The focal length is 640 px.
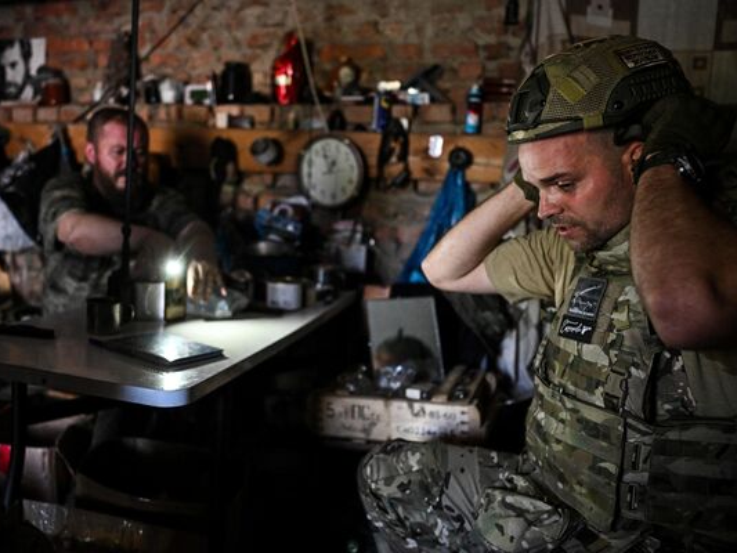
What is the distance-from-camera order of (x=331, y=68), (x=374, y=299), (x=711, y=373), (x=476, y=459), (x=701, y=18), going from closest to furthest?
(x=711, y=373)
(x=476, y=459)
(x=701, y=18)
(x=374, y=299)
(x=331, y=68)

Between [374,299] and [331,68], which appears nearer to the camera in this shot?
[374,299]

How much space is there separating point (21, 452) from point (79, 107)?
2521mm

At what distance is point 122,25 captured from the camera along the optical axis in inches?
152

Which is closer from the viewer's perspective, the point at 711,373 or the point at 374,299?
the point at 711,373

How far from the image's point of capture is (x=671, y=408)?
4.34ft

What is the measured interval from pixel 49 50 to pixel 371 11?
2.05 meters

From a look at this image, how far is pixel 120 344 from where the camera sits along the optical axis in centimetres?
190

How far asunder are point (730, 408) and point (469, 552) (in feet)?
2.57

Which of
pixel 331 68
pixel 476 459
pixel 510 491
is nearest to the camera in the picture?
pixel 510 491

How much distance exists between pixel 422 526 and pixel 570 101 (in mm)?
1171

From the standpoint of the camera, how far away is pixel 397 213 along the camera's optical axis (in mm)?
3453

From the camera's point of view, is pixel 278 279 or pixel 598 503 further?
pixel 278 279

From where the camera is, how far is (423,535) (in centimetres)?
177

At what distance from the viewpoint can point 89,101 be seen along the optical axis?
390 centimetres

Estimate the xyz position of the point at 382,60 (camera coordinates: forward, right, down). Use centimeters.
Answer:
(342, 7, -115)

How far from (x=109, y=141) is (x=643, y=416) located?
2583 millimetres

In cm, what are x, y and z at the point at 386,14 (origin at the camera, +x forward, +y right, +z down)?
(340, 10, -139)

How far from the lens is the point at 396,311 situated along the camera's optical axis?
290cm

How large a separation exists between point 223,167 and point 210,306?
1.32 meters

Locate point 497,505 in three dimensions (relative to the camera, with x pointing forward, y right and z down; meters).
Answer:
(1.56, 0.31, 0.56)

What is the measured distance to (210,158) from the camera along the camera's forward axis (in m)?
3.58

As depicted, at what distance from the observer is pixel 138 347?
187cm
